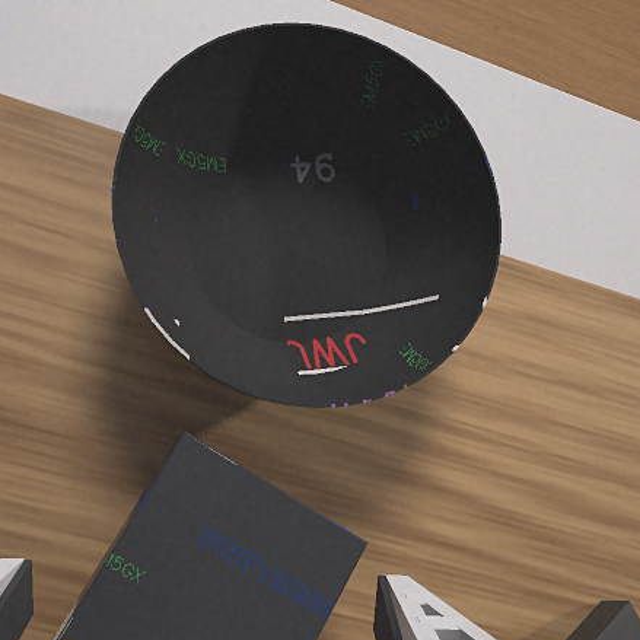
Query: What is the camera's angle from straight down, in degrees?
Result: 18 deg
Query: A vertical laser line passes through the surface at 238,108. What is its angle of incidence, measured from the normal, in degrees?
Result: 48 deg
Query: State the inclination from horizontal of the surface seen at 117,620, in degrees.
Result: 0 deg
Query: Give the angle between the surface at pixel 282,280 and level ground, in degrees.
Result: 0 deg
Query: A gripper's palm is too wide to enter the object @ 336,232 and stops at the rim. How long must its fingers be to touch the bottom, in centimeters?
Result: 5cm
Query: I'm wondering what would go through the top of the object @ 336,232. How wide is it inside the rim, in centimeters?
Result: 14cm
